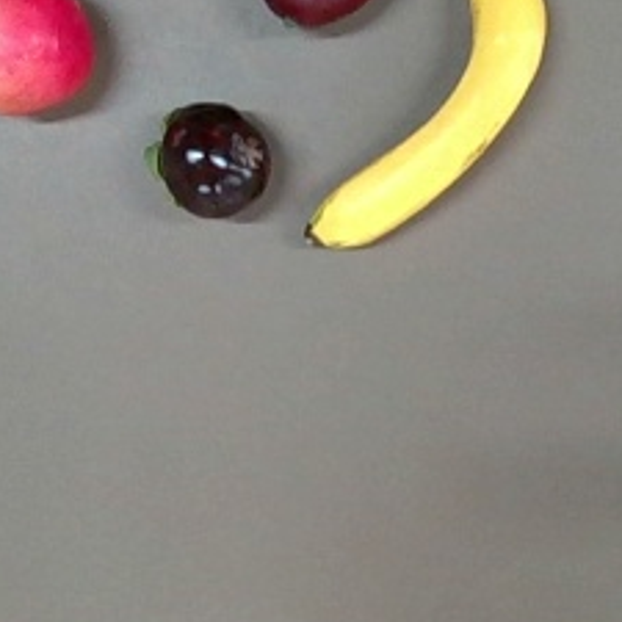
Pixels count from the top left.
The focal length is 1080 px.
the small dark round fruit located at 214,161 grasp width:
62 mm.
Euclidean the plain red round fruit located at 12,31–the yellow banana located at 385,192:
206 mm.
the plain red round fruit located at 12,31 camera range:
537 mm.
